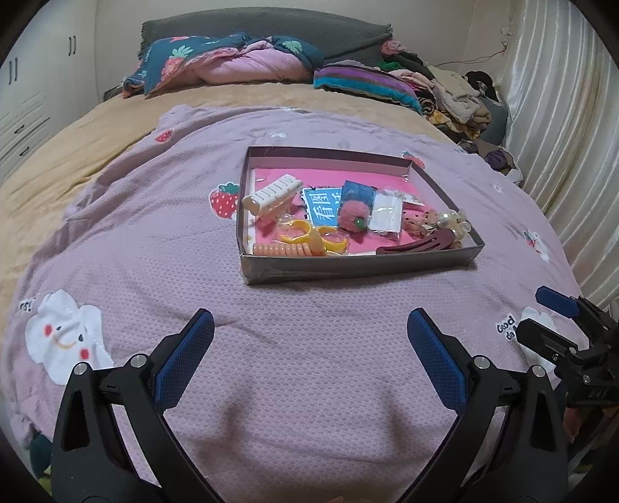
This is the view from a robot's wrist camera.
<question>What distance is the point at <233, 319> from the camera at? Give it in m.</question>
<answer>0.188</answer>
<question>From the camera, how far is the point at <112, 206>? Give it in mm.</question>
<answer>253</answer>
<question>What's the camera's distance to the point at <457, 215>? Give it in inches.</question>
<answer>10.6</answer>
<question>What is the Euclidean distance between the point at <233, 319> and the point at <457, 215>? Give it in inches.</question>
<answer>11.5</answer>
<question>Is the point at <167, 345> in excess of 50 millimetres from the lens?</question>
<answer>yes</answer>
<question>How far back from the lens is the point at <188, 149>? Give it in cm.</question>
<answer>35.5</answer>
